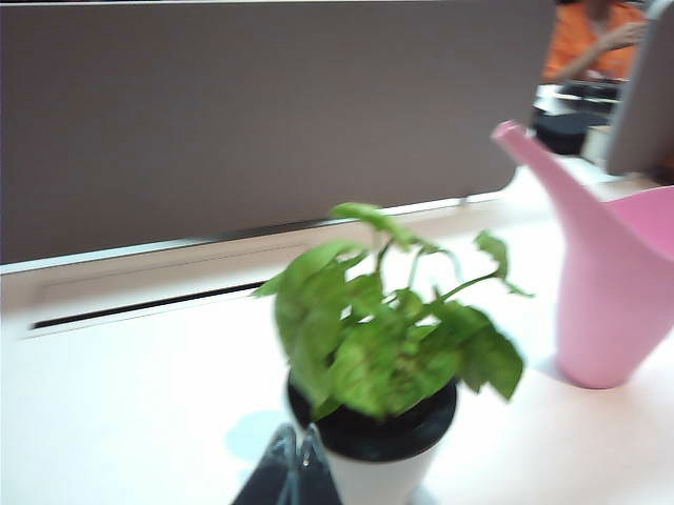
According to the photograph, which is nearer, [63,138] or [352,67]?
[63,138]

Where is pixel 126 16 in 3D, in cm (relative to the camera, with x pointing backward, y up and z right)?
(-55.2, 27.3, -25.2)

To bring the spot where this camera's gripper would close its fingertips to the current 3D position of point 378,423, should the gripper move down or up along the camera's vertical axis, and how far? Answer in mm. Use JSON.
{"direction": "down", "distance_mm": 82}

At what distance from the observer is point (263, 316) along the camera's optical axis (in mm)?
622

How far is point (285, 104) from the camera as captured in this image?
67.0cm

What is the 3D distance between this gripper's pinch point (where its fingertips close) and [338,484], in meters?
0.288

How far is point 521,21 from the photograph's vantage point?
71.4cm

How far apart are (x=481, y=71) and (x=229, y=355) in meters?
0.558

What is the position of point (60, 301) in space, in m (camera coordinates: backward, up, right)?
(-0.636, -0.063, -0.378)

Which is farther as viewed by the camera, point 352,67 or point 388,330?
point 352,67

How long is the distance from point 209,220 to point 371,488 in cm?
50.2

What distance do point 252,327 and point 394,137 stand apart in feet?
1.225

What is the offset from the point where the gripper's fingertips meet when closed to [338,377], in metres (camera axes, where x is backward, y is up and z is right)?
(-0.171, -0.031, 0.005)

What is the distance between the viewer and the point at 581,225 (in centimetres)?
40.1

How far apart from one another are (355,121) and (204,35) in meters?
0.238

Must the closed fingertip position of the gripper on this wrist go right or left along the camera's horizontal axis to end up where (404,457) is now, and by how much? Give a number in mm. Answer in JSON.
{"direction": "right", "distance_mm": 48}

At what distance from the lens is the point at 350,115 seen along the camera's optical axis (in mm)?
711

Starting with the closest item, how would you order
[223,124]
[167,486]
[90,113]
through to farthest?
[167,486] < [90,113] < [223,124]

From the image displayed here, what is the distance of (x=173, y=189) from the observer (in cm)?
68.9

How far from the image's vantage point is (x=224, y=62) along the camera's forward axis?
0.614 metres

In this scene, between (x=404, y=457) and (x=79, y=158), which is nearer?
(x=404, y=457)

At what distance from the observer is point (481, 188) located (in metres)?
0.882

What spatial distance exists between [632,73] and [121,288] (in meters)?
0.929

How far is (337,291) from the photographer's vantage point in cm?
22.9

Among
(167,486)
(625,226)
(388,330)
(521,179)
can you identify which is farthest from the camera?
(521,179)

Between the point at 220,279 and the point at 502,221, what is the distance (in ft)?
1.627

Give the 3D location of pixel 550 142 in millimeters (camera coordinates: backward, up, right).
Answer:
(-1133, 263, 482)
